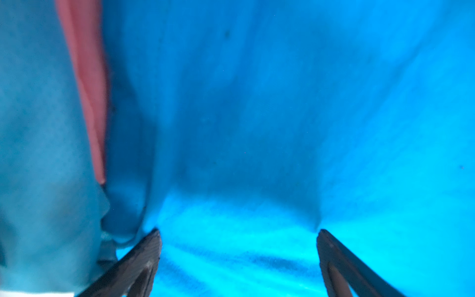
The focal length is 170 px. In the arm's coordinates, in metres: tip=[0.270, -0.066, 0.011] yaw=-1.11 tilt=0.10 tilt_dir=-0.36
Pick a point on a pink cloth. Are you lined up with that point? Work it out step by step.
Pink cloth: pixel (80, 13)
Where the gripper would land: (236, 236)
Gap right in the picture ≈ -0.051 m
Gap up in the picture ≈ 0.099 m
Picture right, in the arm's axes = (cos(yaw), sin(yaw)) = (cos(-1.11), sin(-1.11)) = (0.445, -0.896)
Picture up, in the arm's axes = (-sin(yaw), cos(yaw)) = (0.896, 0.445)
Move = gap right · picture right + gap up · picture up = -0.051 · (0.445, -0.896) + 0.099 · (0.896, 0.445) = (0.066, 0.090) m
Goal = tip + move = (0.270, -0.066) + (0.066, 0.090) = (0.336, 0.024) m
Distance to move = √(0.066² + 0.090²) = 0.112 m
Lined up (within 0.02 m)? 0.112 ≥ 0.02, so no
